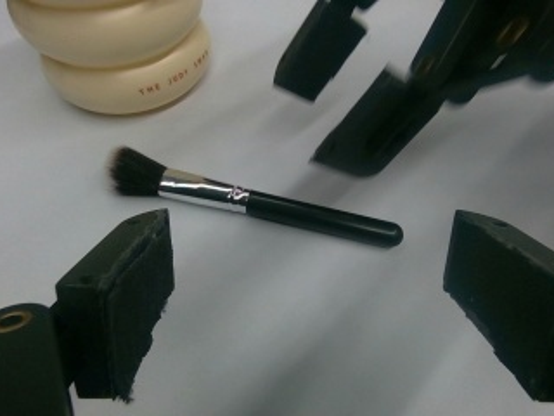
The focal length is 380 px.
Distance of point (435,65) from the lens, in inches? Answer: 3.9 inches
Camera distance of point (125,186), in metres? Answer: 0.188 metres
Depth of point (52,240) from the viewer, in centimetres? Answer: 17.8 centimetres
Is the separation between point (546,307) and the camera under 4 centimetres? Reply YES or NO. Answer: NO
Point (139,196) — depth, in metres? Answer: 0.192 metres
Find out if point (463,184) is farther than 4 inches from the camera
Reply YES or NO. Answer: YES
